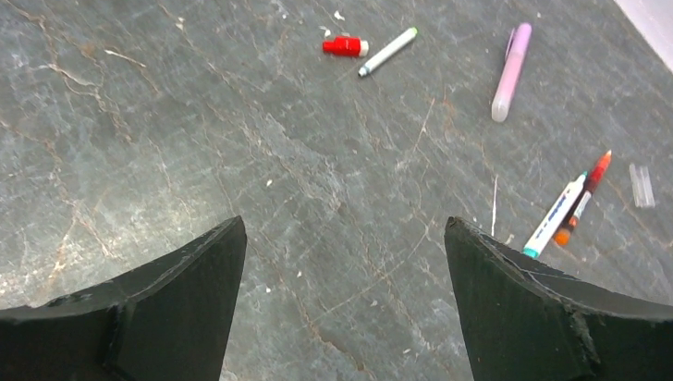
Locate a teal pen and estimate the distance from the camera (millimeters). (555, 216), 332 mm
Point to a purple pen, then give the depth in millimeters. (510, 71), 368 mm
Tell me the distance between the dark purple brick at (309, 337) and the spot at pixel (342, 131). Can't see any dark purple brick.
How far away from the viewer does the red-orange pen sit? ~346 mm.
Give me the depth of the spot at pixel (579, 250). ~337 mm.
